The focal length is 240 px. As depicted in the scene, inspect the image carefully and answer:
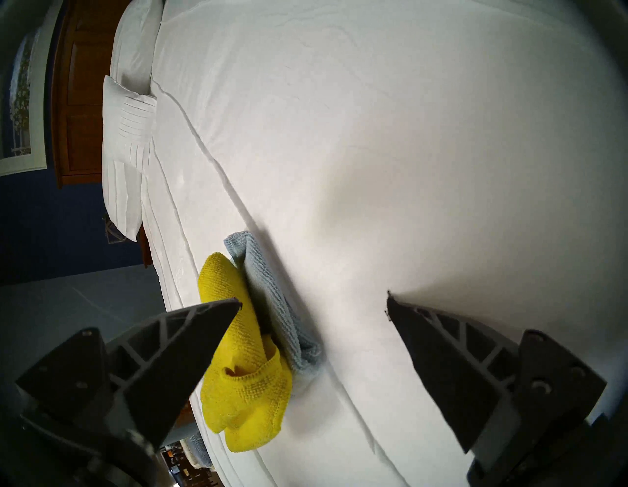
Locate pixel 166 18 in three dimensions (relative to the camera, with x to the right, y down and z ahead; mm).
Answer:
(-502, -764, 643)

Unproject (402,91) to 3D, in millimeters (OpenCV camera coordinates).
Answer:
(45, -71, 108)

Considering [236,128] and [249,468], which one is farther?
[249,468]

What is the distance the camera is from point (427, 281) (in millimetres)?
105

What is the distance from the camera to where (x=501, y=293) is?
0.267ft

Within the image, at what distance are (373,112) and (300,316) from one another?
0.482ft

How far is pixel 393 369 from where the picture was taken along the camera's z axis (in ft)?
0.390

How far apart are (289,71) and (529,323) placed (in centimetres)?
21.8

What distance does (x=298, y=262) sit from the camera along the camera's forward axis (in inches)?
7.09

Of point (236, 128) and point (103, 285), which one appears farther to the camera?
point (103, 285)

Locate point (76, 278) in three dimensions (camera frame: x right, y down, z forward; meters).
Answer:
(-2.286, 0.394, 1.934)

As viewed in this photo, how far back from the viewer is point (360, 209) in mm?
132

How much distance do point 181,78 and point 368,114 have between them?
1.760ft

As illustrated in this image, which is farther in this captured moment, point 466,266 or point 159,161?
point 159,161

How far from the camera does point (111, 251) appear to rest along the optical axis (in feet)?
6.646

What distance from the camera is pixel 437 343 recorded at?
0.073 metres

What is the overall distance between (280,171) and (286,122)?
38mm

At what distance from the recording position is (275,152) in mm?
198

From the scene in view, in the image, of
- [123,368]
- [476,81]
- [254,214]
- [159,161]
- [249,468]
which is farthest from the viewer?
[159,161]

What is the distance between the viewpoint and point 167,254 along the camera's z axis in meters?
0.726

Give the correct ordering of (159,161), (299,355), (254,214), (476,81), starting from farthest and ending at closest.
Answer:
(159,161) > (254,214) > (299,355) > (476,81)

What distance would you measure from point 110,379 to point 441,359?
0.312ft

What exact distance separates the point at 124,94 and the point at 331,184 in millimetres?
1060
